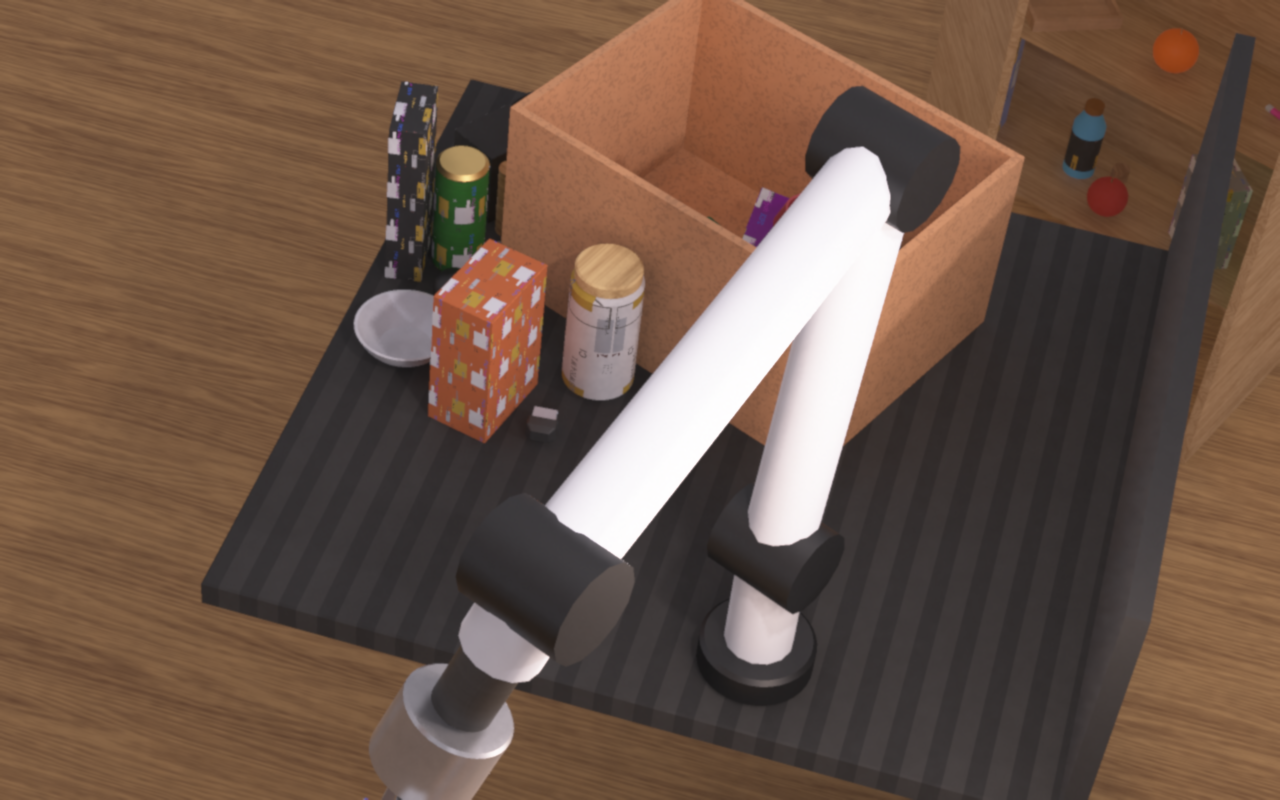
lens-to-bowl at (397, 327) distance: 2.6 metres
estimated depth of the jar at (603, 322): 2.5 metres
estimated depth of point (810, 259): 1.9 metres
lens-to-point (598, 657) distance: 2.3 metres
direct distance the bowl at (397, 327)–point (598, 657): 0.5 metres
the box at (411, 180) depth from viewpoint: 2.6 metres
